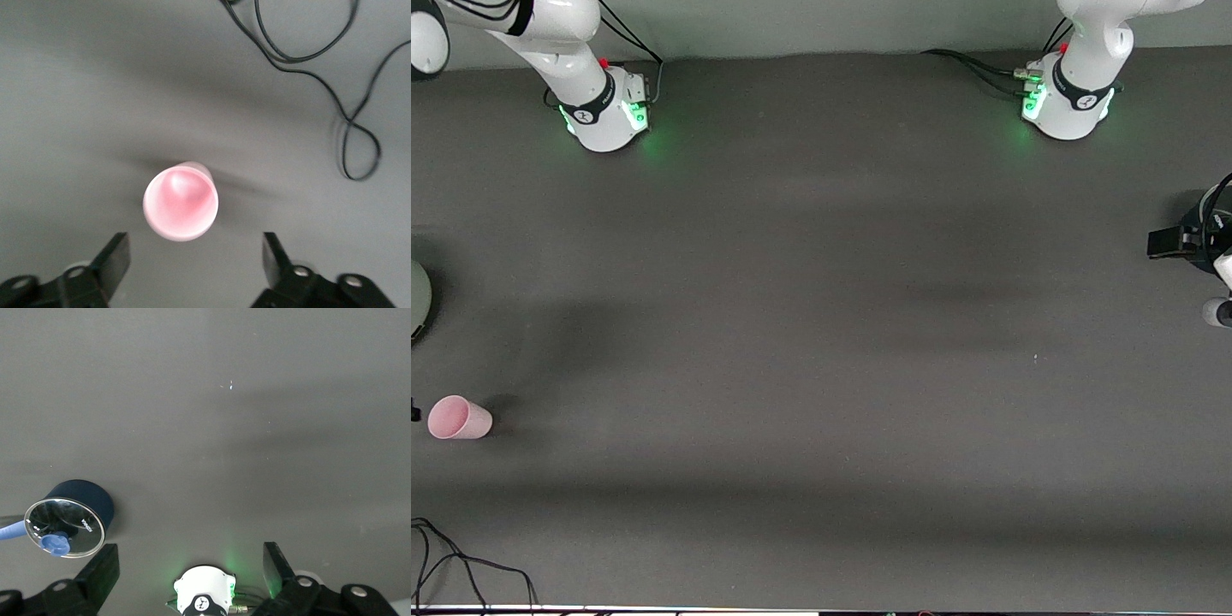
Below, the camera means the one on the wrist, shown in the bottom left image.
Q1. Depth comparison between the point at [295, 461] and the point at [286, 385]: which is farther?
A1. point at [295, 461]

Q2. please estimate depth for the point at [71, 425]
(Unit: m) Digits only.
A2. 0.526

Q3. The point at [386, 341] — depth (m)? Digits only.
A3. 0.459

